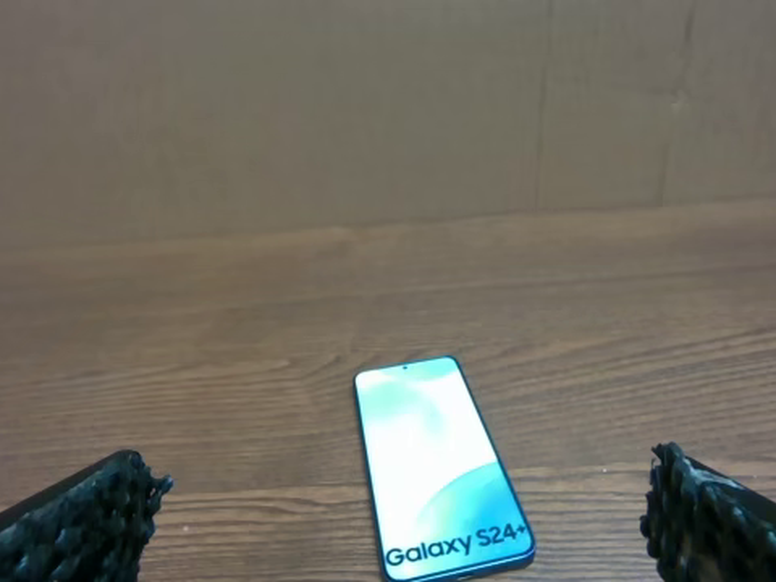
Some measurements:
Q1. Give the two-axis move, ignoring depth, that centers the gripper on the phone at (453, 526).
A1. That's 2.5 cm right and 14.9 cm down.

Q2. if the hand moves 20 cm straight ahead, does it still fall short of the phone at (453, 526)
Reply YES or NO.
A2. NO

